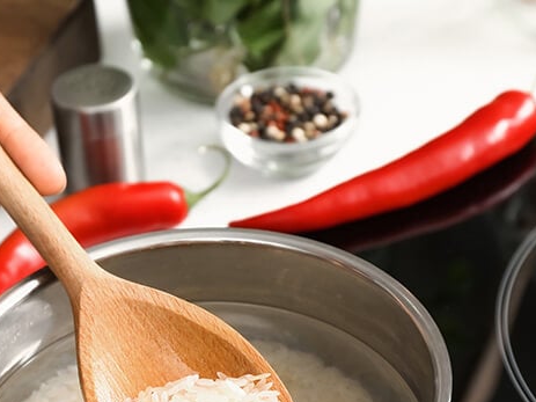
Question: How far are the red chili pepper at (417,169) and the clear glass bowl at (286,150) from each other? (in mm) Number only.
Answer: 57

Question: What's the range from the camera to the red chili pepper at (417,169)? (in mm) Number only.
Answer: 732

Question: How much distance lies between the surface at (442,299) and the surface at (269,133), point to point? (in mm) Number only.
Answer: 120

